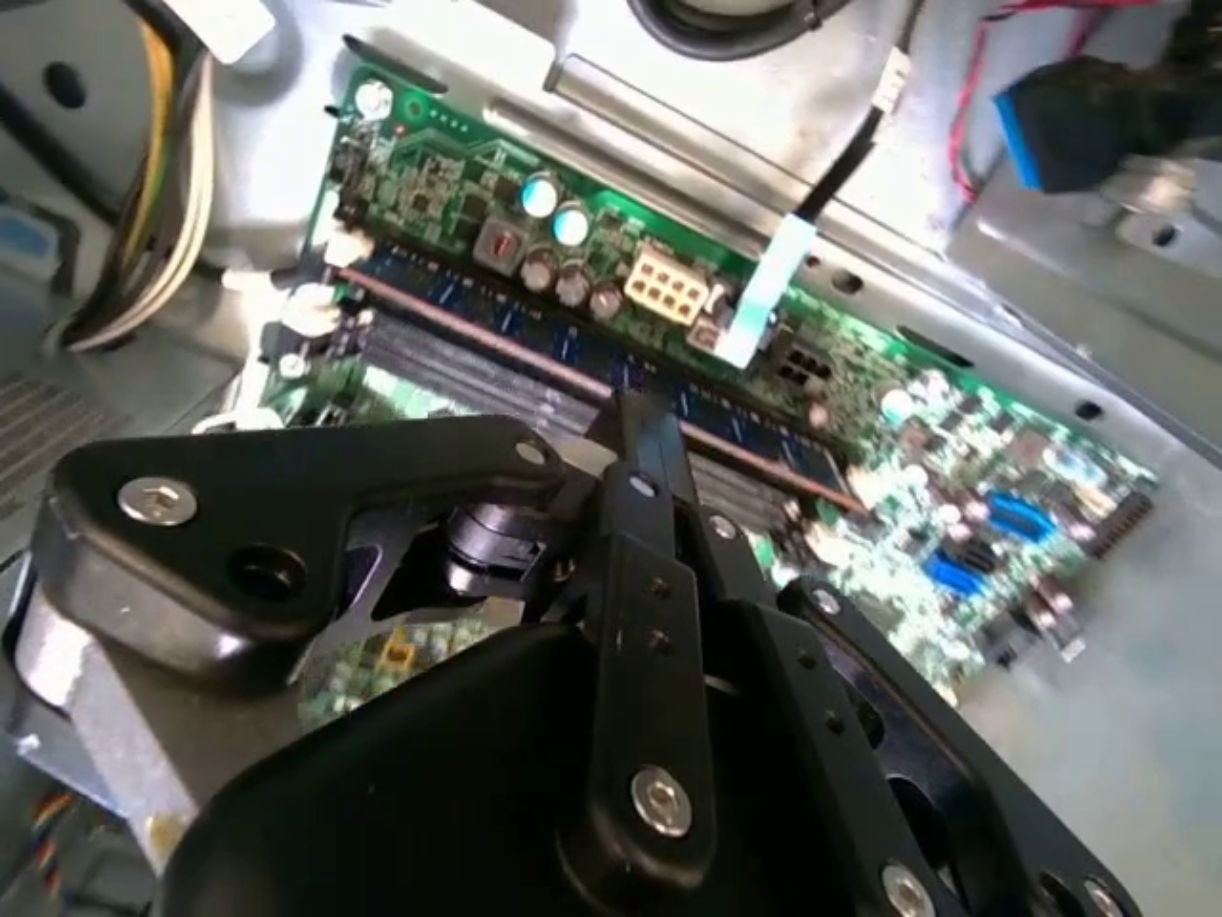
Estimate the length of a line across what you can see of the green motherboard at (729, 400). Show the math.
Actual size ≈ 24.4 cm
Edges: (326, 171), (1070, 594)
Apparent size = sqrt((1070 - 326)^2 + (594 - 171)^2) = 856 px
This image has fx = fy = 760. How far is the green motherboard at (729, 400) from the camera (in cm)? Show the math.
Depth = focal length * actual size / apparent size = 760 * 24.4 / 856 = 21.7 cm
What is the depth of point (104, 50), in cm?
17.9
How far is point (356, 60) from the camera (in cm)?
17.7
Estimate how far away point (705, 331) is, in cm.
19.0
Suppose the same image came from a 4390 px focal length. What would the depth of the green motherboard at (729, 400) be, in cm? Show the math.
Depth = focal length * actual size / apparent size = 4390 * 24.4 / 856 = 125.1 cm
